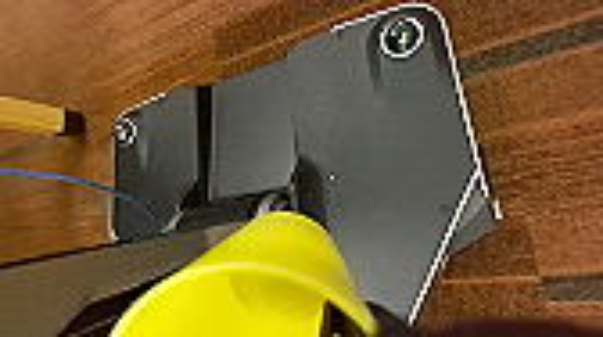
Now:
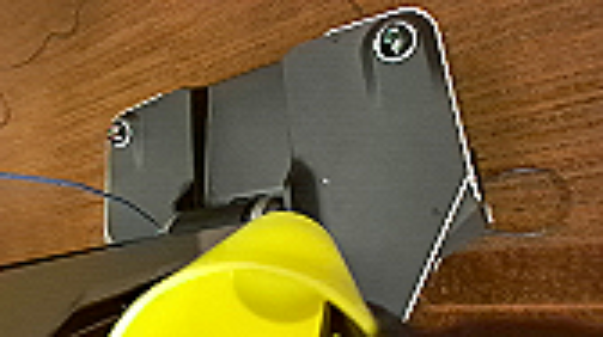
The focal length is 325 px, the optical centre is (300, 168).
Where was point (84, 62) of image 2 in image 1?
out of view
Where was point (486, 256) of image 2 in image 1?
hidden
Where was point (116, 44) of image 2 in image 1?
out of view
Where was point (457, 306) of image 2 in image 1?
hidden
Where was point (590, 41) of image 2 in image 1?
out of view
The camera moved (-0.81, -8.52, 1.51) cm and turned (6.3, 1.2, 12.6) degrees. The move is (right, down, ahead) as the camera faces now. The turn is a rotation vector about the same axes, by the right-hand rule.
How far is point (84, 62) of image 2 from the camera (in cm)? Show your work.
In image 1: out of view, so can't triangulate
Depth by eye ≈ 105.9 cm
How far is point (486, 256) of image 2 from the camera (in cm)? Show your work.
In image 1: hidden, so can't triangulate
Depth by eye ≈ 59.6 cm
